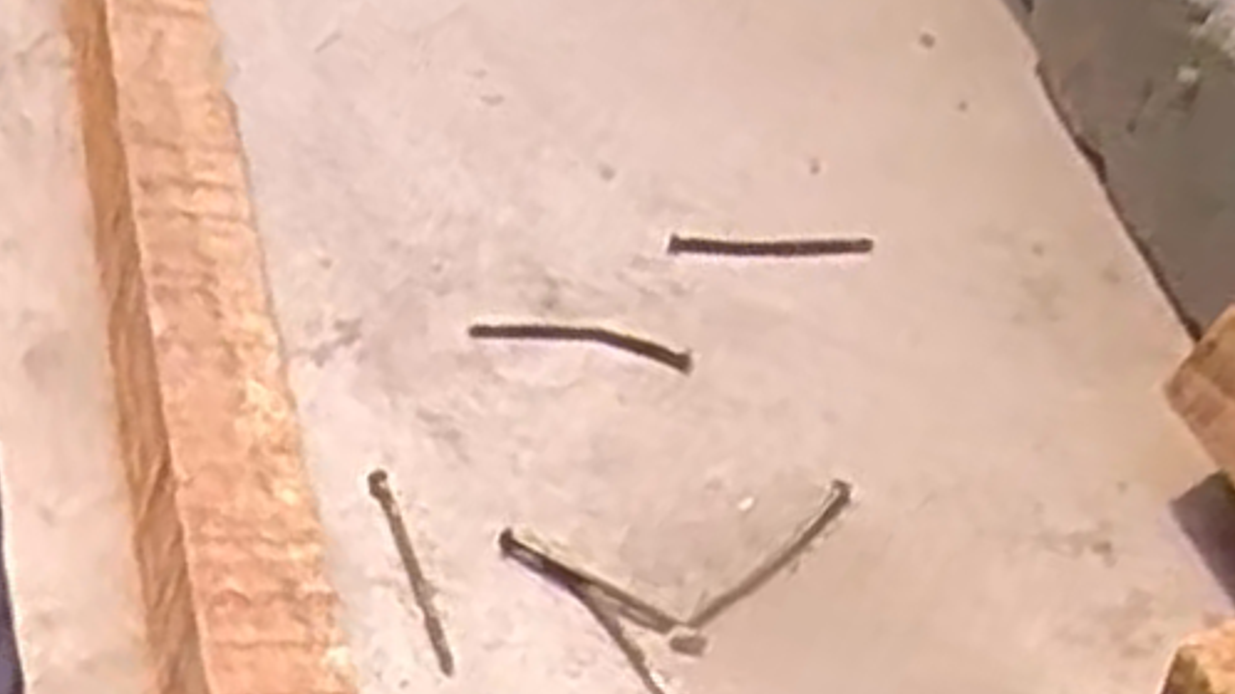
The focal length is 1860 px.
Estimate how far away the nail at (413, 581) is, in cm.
58.2
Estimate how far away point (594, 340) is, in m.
0.641
